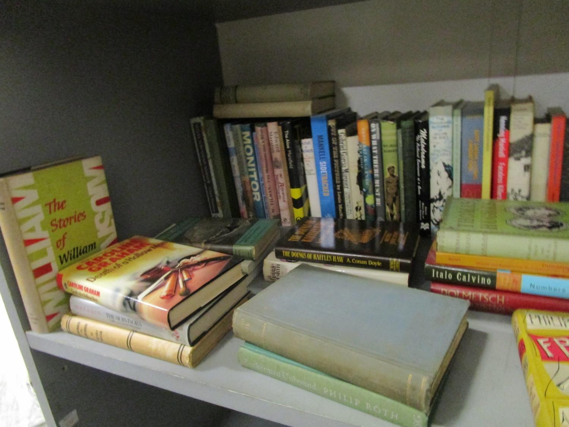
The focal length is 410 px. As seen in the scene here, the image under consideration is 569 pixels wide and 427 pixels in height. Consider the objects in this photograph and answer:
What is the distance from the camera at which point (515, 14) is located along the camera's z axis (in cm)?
80

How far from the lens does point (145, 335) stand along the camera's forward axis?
62 centimetres

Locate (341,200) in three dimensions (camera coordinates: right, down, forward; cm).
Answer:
(12, -3, 89)

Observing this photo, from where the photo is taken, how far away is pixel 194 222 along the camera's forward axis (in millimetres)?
932

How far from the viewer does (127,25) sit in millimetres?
824

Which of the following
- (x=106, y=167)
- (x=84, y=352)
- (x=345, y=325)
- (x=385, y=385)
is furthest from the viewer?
(x=106, y=167)

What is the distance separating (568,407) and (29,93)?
83cm

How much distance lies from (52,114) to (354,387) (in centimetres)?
64

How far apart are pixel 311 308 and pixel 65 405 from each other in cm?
54

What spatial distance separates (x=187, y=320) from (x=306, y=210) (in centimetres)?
42

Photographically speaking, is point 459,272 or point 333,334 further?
point 459,272

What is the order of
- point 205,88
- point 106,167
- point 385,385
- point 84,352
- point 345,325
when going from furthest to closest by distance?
point 205,88 → point 106,167 → point 84,352 → point 345,325 → point 385,385

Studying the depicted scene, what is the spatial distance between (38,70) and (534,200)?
34.7 inches

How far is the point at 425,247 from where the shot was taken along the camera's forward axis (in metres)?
0.81

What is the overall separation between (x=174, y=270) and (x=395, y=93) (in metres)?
0.63

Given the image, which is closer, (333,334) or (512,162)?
(333,334)

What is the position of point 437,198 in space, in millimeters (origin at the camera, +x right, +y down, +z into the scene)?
(296, -29, 799)

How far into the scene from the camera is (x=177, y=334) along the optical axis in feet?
1.92

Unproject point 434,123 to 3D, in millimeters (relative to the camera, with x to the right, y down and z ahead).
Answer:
(273, -163, 752)

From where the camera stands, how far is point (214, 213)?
1033 mm

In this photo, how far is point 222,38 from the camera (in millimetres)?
1093

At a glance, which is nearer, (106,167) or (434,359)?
(434,359)

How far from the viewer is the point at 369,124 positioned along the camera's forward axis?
80 cm
